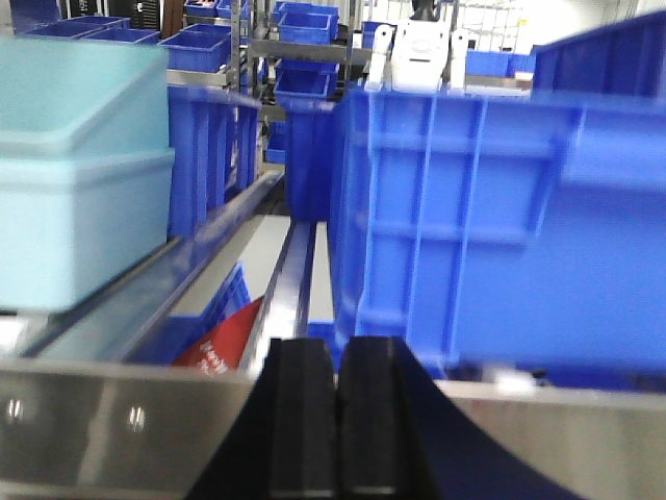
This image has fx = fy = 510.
Of the spot at pixel (426, 180) and the spot at pixel (279, 269), the one nearer the lens is the spot at pixel (426, 180).
In the real scene, the spot at pixel (105, 64) and the spot at pixel (131, 244) are separated by 18 cm, point to point.
The spot at pixel (409, 482) and the spot at pixel (28, 195) differ in depth, and the closer of them is the spot at pixel (409, 482).
The z-distance from the camera to the spot at pixel (105, 64) is 50 cm.
Seen from the camera, the spot at pixel (56, 193) lies at a depth of 33 cm.
The range from the camera to the spot at pixel (131, 244) is 46 cm.
